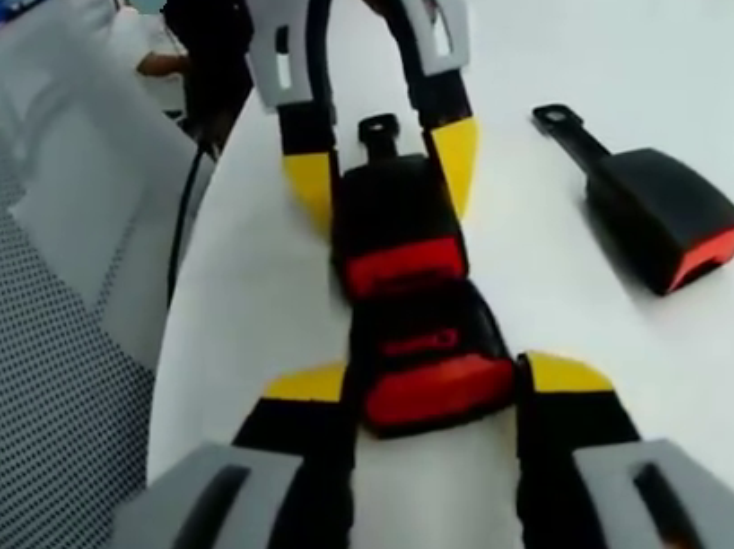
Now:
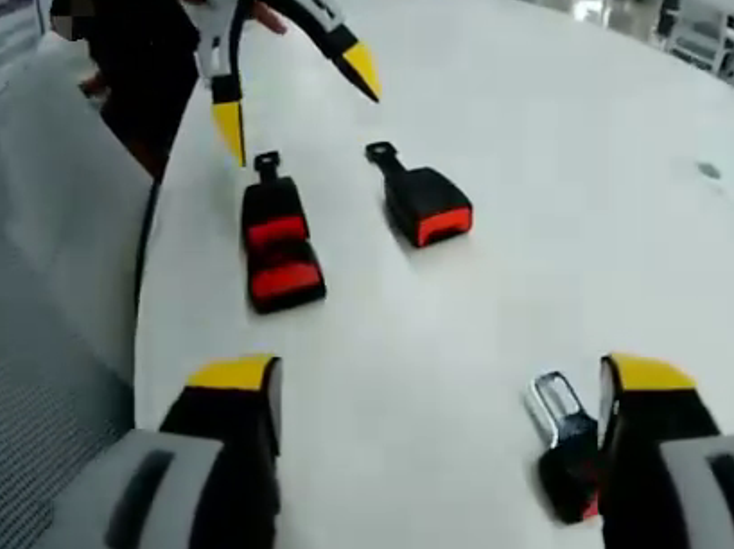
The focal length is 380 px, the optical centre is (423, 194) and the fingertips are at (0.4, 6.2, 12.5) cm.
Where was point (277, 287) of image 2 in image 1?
[418, 410]
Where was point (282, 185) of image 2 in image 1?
[411, 168]
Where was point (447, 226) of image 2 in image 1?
[712, 257]
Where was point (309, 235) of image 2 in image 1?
[468, 272]
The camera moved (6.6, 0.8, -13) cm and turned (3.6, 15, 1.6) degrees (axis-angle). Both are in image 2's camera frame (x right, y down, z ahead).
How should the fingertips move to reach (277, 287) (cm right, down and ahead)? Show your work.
Match in image 1: (418, 410)
Lens distortion: large, but it has little effect on this depth
Without the rotation = (418, 410) rotated by (-3.6, -15, -1.6) degrees = (321, 453)
Disparity in y = 453 − 287 = 166 px
Pixels from centre = 453 − 194 = 259 px
Depth = (focal length × move down − pixels from centre × move ahead) / disparity = (380 × 0.8 − 259 × (-13)) / 166 = (304 − (-3367)) / 166 = 3671 / 166 = 22.1 cm
Right of the camera ≈ -9.2 cm
Down from the camera ≈ 5.8 cm
From the fingertips = (right, down, depth) − fingertips = (-9.2, 5.8, 22.1) − (0.4, 6.2, 12.5) = (-9.6, -0.4, 9.6) cm
Between the fingers? no
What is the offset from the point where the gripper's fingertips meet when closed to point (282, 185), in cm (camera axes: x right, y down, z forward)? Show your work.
Match in image 1: (411, 168)
Lens distortion: too large to triangulate
Depth by eye ≈ 29.7 cm
Right of the camera ≈ -11.6 cm
Down from the camera ≈ -0.8 cm
From the fingertips = (right, down, depth) − fingertips = (-11.6, -0.8, 29.7) − (0.4, 6.2, 12.5) = (-12.0, -7.0, 17.2) cm
Between the fingers? no
